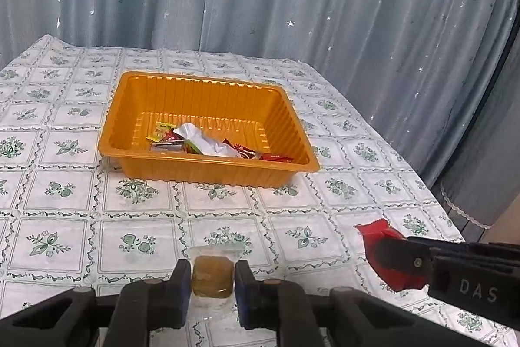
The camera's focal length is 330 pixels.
What does the orange tray measure across?
A: 126 mm
B: 271 mm
B
